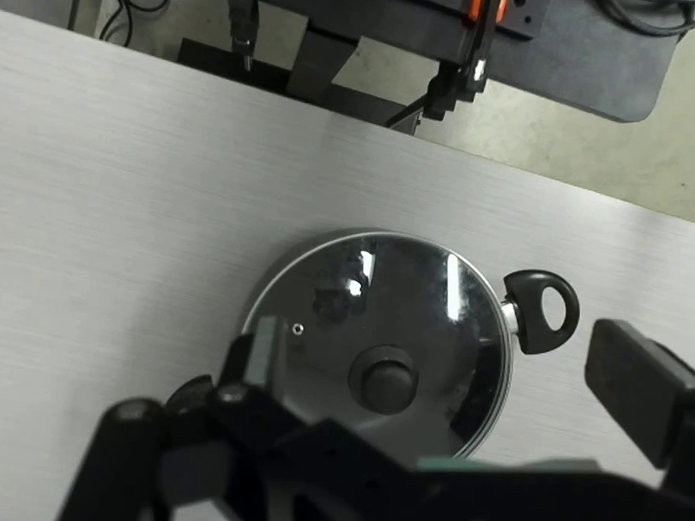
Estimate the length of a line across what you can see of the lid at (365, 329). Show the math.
Actual size ≈ 23.3 cm
Edges: (266, 287), (506, 390)
Apparent size = √((506 - 266)² + (390 - 287)²) = 261 px
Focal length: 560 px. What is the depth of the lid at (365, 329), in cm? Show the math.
Distance from the camera = focal length · actual size / apparent size = 560 · 23.3 / 261 = 50.0 cm
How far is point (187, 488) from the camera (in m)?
0.112
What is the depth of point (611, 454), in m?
0.659
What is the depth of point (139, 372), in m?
0.583
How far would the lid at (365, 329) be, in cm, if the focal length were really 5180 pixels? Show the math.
Distance from the camera = focal length · actual size / apparent size = 5180 · 23.3 / 261 = 462.4 cm
